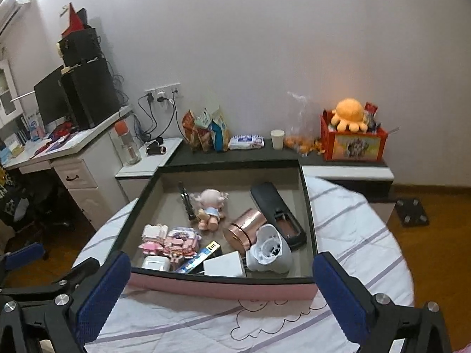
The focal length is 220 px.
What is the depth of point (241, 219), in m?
0.300
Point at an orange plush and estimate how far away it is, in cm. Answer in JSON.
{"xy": [348, 116], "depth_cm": 84.1}
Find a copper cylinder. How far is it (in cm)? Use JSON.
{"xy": [239, 234], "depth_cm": 28.5}
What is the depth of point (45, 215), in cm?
126.5
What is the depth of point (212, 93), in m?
1.115
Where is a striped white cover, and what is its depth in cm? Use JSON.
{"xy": [164, 350], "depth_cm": 21.1}
